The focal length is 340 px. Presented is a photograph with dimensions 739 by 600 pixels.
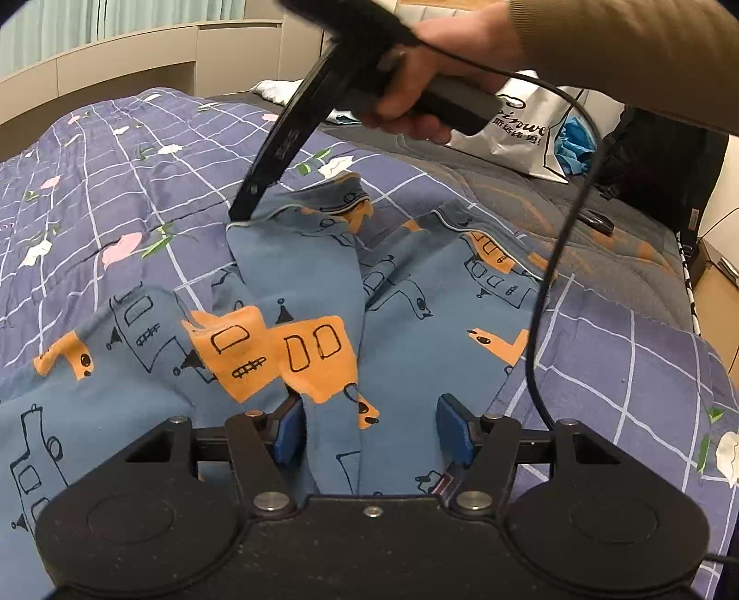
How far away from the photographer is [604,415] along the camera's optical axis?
0.538 feet

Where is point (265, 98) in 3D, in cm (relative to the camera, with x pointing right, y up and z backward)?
(-33.8, 67.7, -87.6)

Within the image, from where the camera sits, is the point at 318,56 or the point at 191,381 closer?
the point at 191,381

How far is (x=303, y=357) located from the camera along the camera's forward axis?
0.514 ft

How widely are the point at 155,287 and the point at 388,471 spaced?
13.9 centimetres

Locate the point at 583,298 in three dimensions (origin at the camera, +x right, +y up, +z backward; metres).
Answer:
(0.180, 0.016, -0.258)

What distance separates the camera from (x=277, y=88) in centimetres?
87.4

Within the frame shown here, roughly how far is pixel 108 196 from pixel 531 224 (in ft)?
1.780

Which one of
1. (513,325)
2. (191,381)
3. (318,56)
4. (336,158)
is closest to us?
(191,381)

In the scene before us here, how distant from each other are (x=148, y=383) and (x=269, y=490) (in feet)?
0.364

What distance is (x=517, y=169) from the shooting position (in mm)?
634

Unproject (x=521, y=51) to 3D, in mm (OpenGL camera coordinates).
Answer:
(101, 183, -168)

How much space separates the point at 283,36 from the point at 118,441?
1990 mm

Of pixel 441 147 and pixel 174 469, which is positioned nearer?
pixel 174 469

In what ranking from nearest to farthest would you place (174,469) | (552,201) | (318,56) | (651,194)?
1. (174,469)
2. (552,201)
3. (651,194)
4. (318,56)

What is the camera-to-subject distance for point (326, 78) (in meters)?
0.161

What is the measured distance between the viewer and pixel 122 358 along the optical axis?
0.134 meters

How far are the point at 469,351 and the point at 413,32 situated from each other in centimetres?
19.2

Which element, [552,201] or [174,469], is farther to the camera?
[552,201]

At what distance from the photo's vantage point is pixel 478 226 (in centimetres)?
28.8

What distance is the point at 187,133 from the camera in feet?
1.480

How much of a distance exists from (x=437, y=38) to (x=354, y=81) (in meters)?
0.061

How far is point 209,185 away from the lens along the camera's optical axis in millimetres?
315
